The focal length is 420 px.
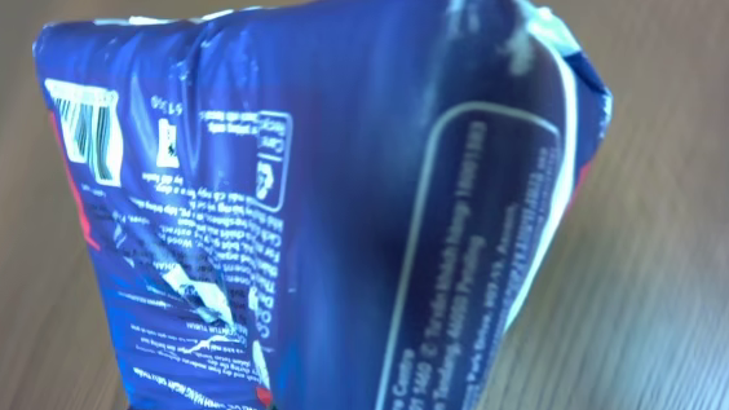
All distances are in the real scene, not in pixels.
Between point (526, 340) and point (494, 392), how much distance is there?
45 millimetres

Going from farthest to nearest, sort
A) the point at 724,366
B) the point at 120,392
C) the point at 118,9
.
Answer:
the point at 118,9 > the point at 120,392 > the point at 724,366

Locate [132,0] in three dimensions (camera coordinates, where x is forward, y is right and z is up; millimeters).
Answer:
(410, -231, 203)

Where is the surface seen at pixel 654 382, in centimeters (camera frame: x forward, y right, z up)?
(28.8, 20.0, -12.2)

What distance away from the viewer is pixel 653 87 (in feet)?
0.990

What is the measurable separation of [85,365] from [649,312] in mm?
473

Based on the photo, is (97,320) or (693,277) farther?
(97,320)

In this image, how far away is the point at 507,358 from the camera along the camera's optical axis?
309 mm

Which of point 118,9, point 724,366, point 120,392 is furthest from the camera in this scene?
point 118,9

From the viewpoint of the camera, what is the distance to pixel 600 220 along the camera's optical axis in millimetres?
302

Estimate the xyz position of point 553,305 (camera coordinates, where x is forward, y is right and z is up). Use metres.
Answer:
(0.304, 0.137, -0.073)

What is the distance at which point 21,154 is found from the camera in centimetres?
42.3

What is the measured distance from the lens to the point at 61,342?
0.392 meters

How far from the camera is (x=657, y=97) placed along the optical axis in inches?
11.84

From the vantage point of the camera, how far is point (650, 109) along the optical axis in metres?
0.301

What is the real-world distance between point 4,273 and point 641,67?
60.0 centimetres

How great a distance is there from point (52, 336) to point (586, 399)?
18.38 inches

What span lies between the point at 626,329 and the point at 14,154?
57.8 cm

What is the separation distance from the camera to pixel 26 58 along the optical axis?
1.422 ft

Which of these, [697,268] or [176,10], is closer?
[697,268]

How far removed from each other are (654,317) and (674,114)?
0.472ft

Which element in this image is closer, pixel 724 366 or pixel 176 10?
pixel 724 366

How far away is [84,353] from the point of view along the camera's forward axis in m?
0.385
